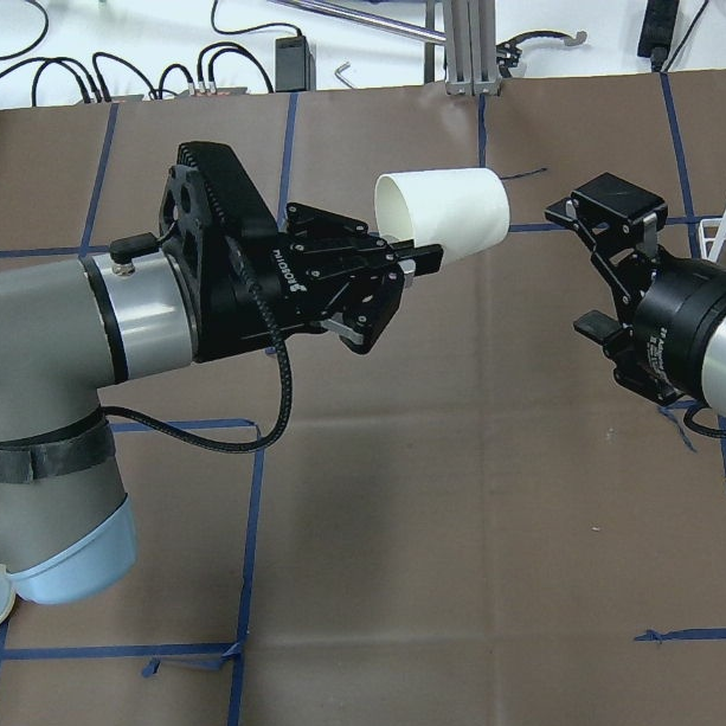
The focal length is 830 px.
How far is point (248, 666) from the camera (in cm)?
78.9
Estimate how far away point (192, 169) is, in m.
0.457
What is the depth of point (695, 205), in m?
0.985
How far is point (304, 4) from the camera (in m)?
1.240
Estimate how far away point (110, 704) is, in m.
0.777
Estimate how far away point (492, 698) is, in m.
0.766
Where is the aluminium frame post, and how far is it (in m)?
(470, 25), 0.970 m
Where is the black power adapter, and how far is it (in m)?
(295, 62), 1.208 m
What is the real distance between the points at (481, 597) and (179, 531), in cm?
31.9
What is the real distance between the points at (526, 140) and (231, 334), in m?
0.655
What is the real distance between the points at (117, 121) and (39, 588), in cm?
80.7
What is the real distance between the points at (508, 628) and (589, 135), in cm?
61.8
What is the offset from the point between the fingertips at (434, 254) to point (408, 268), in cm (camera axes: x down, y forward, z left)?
1.7, -3.6, 1.6
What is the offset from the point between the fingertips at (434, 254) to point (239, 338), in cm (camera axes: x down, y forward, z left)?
7.0, -9.2, 11.4
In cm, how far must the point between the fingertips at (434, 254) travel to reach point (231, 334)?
16.7
